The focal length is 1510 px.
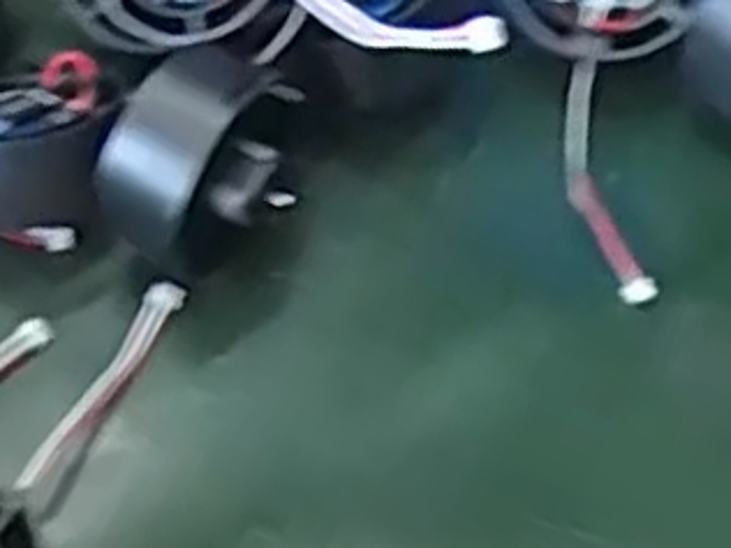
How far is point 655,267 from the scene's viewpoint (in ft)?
1.245

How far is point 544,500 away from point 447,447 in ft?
0.081

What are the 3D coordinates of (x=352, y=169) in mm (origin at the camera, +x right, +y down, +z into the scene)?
(-4, -28, 404)

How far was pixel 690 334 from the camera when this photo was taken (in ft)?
1.222

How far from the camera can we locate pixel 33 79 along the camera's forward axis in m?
0.378

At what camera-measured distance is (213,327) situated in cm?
37.2

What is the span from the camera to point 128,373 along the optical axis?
0.359 meters

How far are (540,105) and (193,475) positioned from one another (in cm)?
13.8

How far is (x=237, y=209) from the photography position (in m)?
0.354

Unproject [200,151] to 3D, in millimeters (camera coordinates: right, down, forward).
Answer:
(-37, -27, 335)

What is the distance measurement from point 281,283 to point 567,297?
71 millimetres

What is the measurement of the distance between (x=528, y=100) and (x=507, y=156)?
0.016 metres

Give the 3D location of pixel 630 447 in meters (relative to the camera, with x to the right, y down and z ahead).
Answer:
(0.060, 0.039, 0.357)

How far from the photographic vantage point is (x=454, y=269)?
0.388m

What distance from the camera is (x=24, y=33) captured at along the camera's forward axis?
0.406 m

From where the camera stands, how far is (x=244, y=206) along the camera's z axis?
0.353 meters

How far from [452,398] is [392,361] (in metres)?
0.017

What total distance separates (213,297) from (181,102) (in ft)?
0.194
